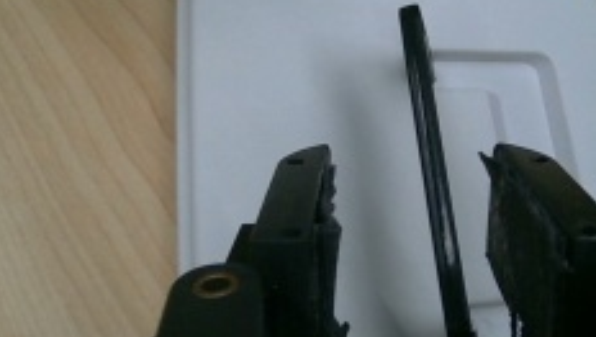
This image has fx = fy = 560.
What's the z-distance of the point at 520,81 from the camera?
About 22.3 cm

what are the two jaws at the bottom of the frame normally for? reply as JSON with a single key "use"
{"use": "gripping and holding objects"}

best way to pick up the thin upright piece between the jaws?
Close gently on its flat sides.

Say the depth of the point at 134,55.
About 22.3 cm

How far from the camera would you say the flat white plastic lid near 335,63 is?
About 20.8 cm

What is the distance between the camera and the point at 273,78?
About 20.3 cm

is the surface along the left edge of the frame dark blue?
No, it's light brown with a wood grain.

